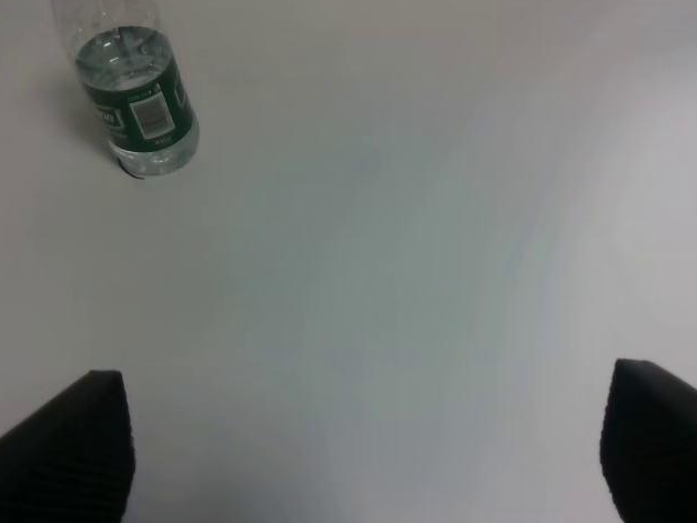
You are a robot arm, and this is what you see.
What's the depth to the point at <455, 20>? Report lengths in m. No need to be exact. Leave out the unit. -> 0.54
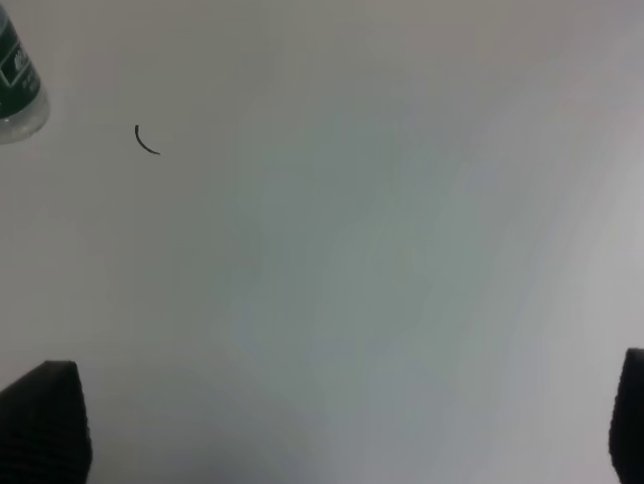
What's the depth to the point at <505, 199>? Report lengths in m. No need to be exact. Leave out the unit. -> 0.43
